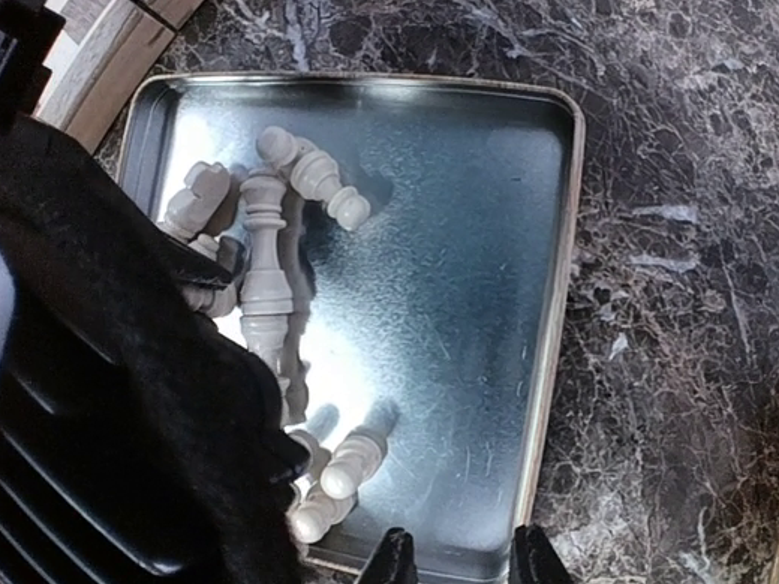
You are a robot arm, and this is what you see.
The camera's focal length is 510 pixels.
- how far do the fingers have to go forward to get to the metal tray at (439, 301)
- around 86 mm
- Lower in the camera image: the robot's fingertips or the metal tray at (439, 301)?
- the robot's fingertips
